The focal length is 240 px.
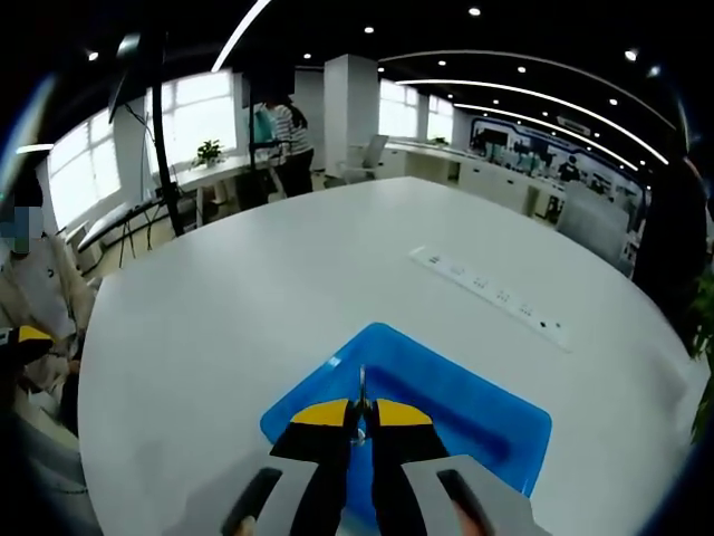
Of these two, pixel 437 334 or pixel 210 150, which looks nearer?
pixel 437 334

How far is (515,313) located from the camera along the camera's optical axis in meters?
0.273

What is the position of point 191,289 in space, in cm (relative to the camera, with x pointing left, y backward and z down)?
(26.1, -29.9, 0.7)

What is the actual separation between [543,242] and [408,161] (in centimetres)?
257.1

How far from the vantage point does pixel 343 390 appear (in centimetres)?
17.5

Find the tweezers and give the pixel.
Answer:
[362,389]

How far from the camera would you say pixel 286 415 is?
5.09 inches

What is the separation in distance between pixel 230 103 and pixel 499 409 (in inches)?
174.69

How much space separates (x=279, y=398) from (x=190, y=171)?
9.689 feet

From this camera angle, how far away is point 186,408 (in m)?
0.157

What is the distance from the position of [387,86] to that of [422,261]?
5299 mm

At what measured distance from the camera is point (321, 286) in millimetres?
312

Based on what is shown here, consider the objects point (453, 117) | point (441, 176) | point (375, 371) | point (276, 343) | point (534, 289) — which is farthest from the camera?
point (453, 117)

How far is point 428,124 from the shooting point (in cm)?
470.7

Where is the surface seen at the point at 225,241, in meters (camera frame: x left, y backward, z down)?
(0.276, -0.424, -0.089)

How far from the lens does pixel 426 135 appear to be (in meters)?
4.912

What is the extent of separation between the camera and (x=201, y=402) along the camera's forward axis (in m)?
0.166

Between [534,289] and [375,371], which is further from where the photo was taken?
[534,289]

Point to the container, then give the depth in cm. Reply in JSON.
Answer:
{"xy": [470, 419], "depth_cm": 15.7}
